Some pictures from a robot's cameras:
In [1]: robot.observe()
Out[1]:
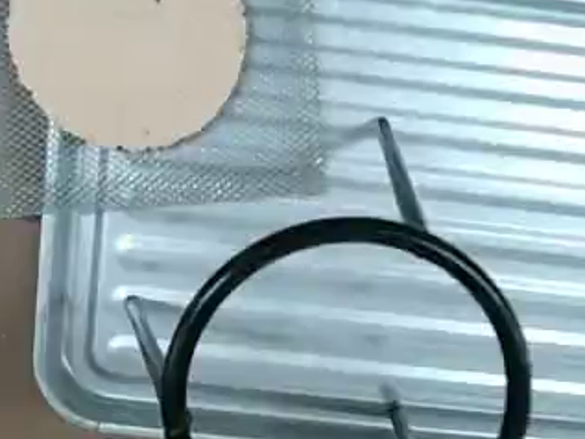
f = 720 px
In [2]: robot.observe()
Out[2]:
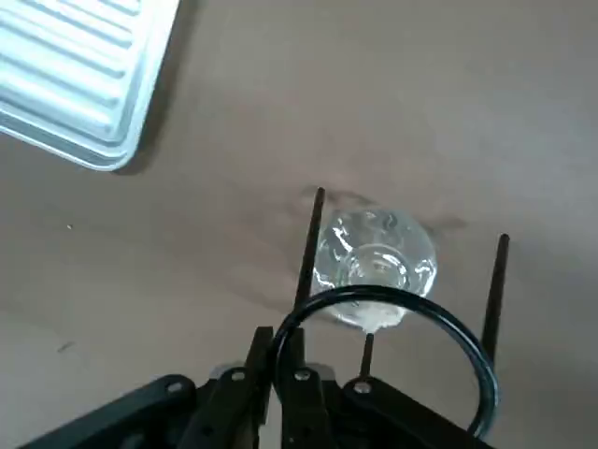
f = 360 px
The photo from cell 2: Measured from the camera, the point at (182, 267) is 10.9 inches away.
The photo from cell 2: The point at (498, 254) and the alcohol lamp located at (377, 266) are 4.4 inches apart.
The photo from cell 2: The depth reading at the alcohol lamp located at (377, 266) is 8.0 inches.
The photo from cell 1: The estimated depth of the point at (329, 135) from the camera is 10.8 inches.
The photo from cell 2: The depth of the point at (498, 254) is 10.1 inches.
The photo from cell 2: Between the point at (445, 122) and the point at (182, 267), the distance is 8.4 inches.
